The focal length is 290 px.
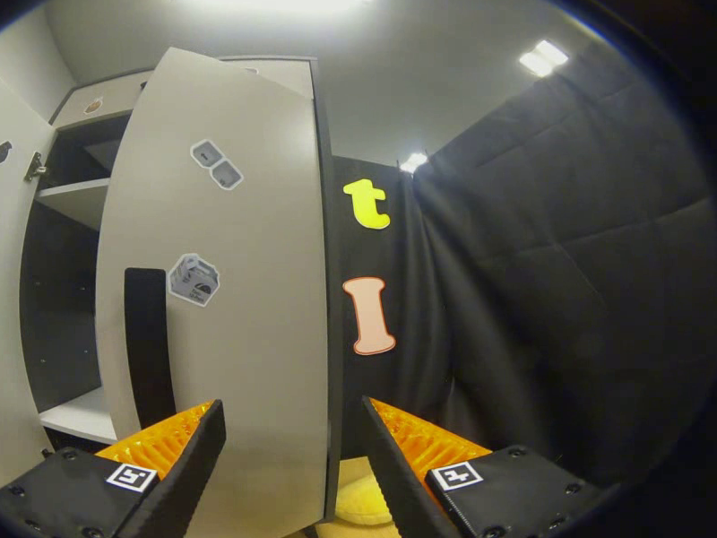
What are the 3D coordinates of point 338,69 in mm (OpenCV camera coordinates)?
(-21, -1380, 1358)

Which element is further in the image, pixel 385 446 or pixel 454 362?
pixel 454 362

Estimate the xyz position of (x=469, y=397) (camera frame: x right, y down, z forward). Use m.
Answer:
(0.465, 0.546, 0.964)

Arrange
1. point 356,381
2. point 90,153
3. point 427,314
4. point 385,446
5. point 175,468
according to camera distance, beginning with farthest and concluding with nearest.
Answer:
point 427,314, point 356,381, point 90,153, point 385,446, point 175,468

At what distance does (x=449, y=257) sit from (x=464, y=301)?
0.208 m

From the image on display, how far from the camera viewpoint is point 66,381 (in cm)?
30.9

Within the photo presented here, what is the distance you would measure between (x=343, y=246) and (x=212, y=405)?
94.3cm

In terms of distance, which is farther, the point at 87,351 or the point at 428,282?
the point at 428,282

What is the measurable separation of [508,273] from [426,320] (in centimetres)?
39.1

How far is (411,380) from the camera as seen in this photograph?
1020 millimetres

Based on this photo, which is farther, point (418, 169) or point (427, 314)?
point (418, 169)

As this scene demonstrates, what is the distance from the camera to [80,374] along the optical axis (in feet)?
1.209

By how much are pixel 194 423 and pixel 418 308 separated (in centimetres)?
105.9

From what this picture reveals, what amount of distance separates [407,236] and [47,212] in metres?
1.208

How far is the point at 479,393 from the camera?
3.053 ft

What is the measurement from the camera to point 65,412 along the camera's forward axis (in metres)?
0.246

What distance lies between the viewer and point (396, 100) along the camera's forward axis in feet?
4.764

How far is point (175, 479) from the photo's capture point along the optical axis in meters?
0.055

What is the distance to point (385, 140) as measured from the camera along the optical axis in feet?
5.125

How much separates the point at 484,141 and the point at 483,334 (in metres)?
0.804

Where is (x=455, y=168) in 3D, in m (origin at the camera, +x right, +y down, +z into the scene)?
(0.425, -0.465, 1.083)

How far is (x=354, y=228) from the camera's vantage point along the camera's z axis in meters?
1.101

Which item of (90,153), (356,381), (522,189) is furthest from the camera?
(356,381)
